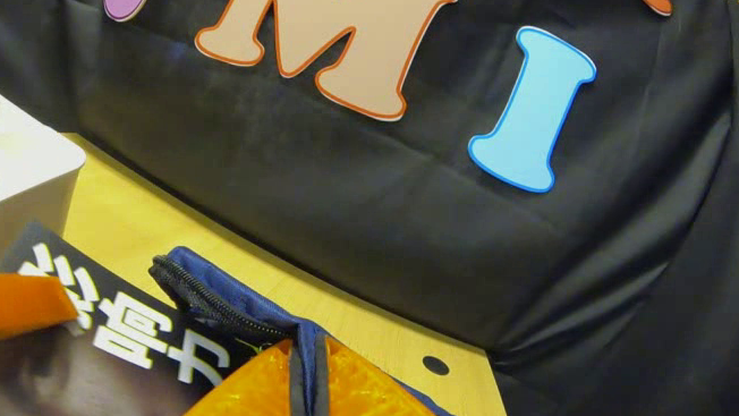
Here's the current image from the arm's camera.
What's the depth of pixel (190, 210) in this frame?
~709 mm.
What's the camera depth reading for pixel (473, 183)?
~624 mm.
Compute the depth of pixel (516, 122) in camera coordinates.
~570 mm.
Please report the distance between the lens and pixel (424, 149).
~615 mm.
